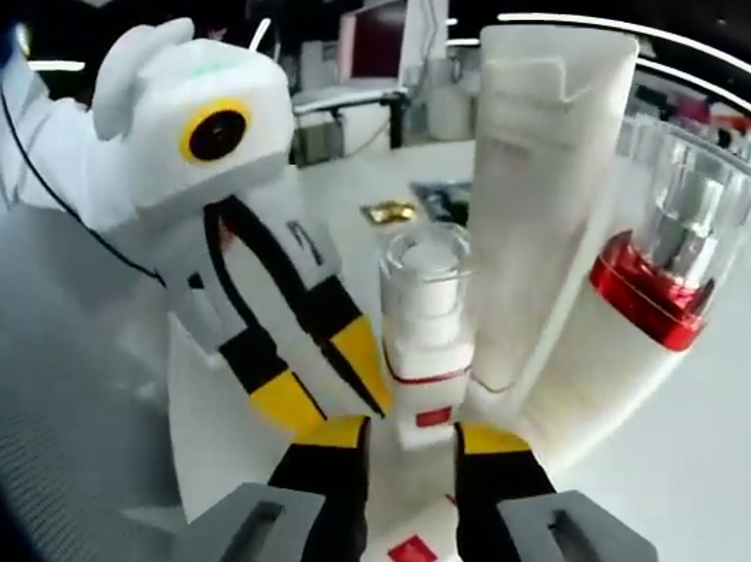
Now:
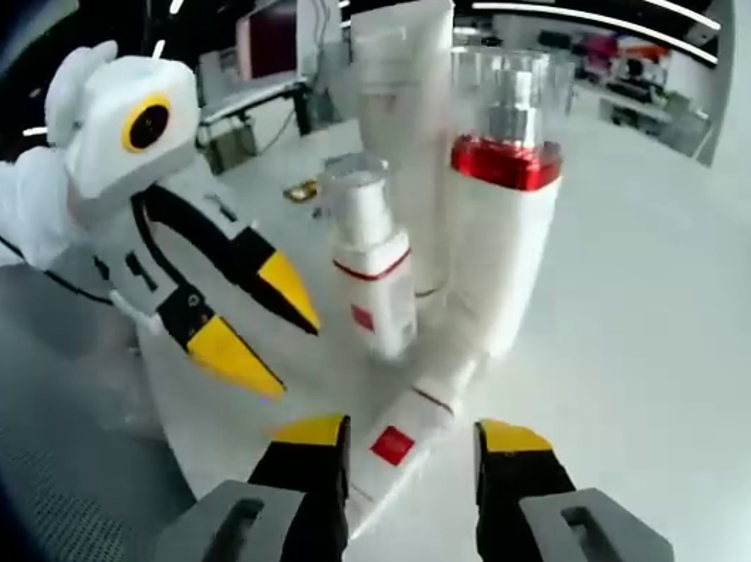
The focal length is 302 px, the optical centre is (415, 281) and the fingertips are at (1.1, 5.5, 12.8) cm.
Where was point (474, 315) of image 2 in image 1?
[544, 435]
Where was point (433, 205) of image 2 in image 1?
[541, 301]
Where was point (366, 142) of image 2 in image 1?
[477, 196]
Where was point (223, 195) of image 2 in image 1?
[308, 219]
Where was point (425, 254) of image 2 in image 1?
[512, 349]
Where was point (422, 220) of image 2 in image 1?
[521, 312]
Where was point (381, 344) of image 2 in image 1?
[416, 443]
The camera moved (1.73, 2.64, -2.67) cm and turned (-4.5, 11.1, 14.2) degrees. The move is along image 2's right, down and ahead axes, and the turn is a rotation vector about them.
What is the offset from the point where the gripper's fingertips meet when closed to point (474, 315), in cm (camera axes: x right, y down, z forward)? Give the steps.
Match in image 1: (544, 435)
Lens distortion: too large to triangulate
Estimated depth ≈ 14.5 cm
Right of the camera = (x − centre x) × depth / focal length = (474 − 415) × 14.5 / 302 = 2.8 cm
Down from the camera = (y − centre y) × depth / focal length = (315 − 281) × 14.5 / 302 = 1.6 cm
From the fingertips = (right, down, depth) − fingertips = (2.8, 1.6, 14.5) − (1.1, 5.5, 12.8) = (1.7, -3.9, 1.7) cm
Is that point where the fingertips would close? no
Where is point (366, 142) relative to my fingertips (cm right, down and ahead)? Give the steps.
Match in image 1: (477, 196)
Lens distortion: too large to triangulate
Estimated depth ≈ 13.6 cm
Right of the camera ≈ -2.4 cm
Down from the camera ≈ -6.8 cm
From the fingertips = (right, down, depth) − fingertips = (-2.4, -6.8, 13.6) − (1.1, 5.5, 12.8) = (-3.5, -12.3, 0.8) cm
Is that point where the fingertips would close? no
